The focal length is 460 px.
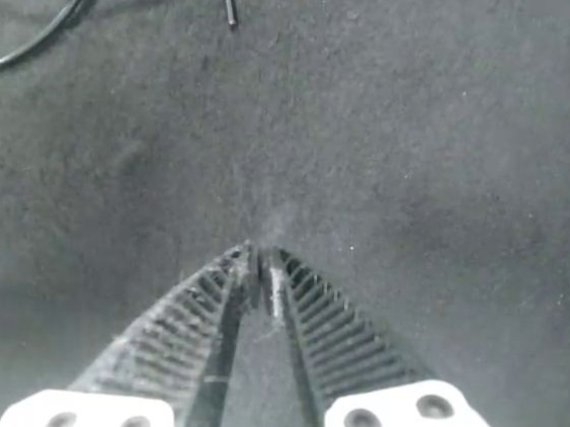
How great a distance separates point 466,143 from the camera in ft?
0.641

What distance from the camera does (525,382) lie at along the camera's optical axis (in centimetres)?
20.6

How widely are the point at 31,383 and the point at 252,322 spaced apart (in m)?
0.102

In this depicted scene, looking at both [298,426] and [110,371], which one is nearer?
[110,371]

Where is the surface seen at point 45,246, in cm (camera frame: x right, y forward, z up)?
(-10.4, 20.1, -1.4)

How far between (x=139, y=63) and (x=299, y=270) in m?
0.122

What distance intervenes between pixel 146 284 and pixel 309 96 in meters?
0.108

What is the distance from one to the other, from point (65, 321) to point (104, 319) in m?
0.017

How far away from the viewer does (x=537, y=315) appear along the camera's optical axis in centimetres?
20.3

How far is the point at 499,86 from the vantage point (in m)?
0.193

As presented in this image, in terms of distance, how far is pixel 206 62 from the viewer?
0.630 ft

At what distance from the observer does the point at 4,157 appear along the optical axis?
0.644 feet

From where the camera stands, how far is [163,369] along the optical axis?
0.090 meters

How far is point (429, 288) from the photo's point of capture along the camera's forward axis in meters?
0.202

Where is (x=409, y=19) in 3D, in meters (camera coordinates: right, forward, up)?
(0.052, 0.190, 0.081)

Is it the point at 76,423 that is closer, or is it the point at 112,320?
the point at 76,423

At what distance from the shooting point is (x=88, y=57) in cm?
19.2

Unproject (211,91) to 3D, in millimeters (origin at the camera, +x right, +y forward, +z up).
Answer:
(-31, 193, 52)

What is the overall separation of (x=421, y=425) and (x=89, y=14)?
19.3cm

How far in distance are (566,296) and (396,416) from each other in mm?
163

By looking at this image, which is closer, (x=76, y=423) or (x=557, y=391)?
(x=76, y=423)
